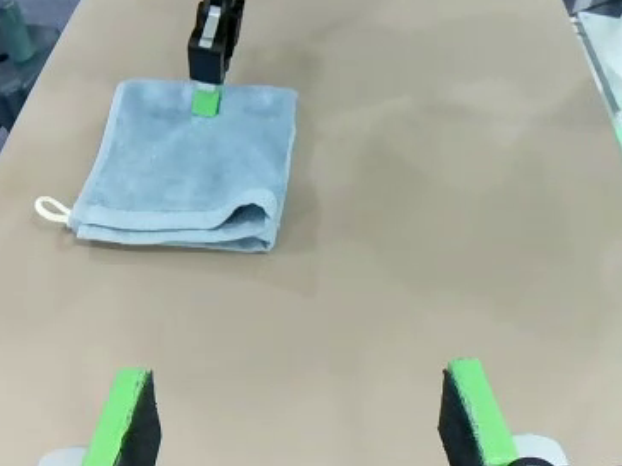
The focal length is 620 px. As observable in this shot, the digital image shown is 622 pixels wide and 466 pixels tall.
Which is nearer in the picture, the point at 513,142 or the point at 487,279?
the point at 487,279

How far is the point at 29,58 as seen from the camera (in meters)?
1.313

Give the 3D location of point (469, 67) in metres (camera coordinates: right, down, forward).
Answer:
(0.167, -0.174, 0.624)

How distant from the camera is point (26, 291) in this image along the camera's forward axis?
44.7 cm

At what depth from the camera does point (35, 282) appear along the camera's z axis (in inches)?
17.77

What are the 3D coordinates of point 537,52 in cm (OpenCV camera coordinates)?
(25.6, -20.3, 64.9)

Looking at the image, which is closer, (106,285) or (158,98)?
(106,285)

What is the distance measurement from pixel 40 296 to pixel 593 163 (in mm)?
506

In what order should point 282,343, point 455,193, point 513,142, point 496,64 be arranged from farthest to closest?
point 496,64
point 513,142
point 455,193
point 282,343

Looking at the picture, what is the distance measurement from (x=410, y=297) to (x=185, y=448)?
0.647 feet

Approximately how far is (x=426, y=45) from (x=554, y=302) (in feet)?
1.049

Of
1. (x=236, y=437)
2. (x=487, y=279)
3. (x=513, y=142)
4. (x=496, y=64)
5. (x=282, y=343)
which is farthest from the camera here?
(x=496, y=64)

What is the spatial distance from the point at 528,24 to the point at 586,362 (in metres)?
0.428

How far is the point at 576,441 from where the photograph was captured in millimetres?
397

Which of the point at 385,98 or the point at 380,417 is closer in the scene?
the point at 380,417

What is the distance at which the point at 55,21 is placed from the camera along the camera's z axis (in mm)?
2090

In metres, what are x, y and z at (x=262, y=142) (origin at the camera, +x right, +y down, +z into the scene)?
(-0.042, -0.078, 0.533)

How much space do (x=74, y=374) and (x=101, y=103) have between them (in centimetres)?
28.0

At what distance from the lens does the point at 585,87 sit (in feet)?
2.030

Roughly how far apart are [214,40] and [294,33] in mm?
201

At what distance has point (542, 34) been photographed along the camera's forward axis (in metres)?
0.671

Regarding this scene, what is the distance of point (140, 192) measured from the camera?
0.507 m

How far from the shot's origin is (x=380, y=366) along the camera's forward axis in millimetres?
429
